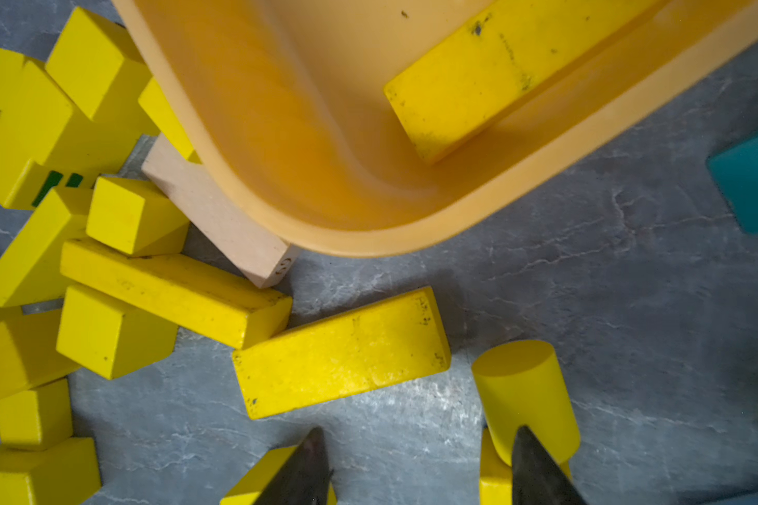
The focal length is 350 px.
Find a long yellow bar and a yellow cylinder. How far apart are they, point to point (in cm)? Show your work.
Long yellow bar: pixel (186, 291), depth ≈ 13.3 cm
Yellow cylinder: pixel (518, 373), depth ≈ 11.1 cm
Gap across the image ≈ 12.2 cm
Depth gap = 13.3 - 11.1 = 2.2 cm
Distance = sqrt(gap across the image^2 + depth gap^2) = sqrt(12.2^2 + 2.2^2) = 12.4 cm
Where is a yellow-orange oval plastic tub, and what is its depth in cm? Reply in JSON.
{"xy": [276, 36], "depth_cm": 14.5}
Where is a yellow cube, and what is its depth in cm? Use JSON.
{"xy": [13, 490], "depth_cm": 16.3}
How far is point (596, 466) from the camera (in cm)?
13.6
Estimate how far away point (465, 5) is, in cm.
13.0
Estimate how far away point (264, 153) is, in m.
0.10
